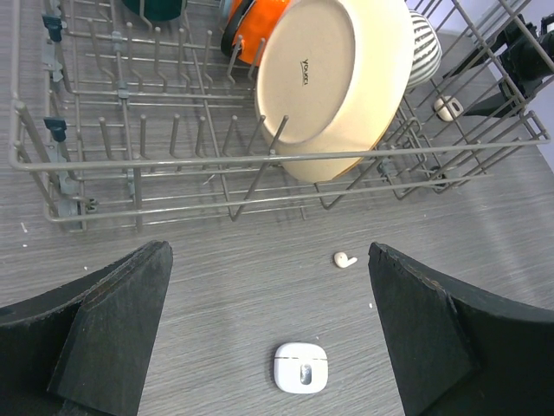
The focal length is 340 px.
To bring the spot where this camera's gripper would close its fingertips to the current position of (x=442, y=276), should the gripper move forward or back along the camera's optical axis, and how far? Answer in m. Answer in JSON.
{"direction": "back", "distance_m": 0.047}

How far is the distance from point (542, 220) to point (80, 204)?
0.689m

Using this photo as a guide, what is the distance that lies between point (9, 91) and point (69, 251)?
0.634 ft

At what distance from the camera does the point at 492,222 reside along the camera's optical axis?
20.92 inches

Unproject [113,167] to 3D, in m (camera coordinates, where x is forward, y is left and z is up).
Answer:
(0.195, 0.094, 0.024)

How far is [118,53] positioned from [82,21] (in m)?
0.069

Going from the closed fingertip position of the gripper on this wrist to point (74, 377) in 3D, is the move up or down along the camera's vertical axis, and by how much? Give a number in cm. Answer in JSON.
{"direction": "down", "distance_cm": 2.0}

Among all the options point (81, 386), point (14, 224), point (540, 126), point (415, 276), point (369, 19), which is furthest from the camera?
point (540, 126)

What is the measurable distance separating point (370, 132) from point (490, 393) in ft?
0.773

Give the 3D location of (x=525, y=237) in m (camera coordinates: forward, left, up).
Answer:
(0.543, -0.401, -0.045)

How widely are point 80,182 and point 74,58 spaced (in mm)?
163

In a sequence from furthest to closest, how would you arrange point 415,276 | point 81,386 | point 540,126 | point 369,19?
point 540,126 → point 369,19 → point 415,276 → point 81,386

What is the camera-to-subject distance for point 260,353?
13.04 inches

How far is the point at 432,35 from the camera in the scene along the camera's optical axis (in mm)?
426

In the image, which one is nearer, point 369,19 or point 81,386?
point 81,386

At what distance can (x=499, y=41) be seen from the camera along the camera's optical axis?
1.619ft

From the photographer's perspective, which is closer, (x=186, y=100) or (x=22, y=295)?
(x=22, y=295)

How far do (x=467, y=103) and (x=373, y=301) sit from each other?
478 millimetres

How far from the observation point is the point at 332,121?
288 millimetres

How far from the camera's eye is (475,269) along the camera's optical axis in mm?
477

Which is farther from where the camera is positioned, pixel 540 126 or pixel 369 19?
pixel 540 126

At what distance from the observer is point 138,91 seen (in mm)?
399

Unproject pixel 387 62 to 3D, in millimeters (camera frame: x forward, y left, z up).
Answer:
(260, -84, 113)

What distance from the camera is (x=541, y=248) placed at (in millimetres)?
546

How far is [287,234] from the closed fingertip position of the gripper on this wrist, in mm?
249

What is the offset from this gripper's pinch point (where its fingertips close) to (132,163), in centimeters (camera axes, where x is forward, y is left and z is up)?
(5.0, 8.2, 4.6)

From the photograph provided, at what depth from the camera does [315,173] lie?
327 mm
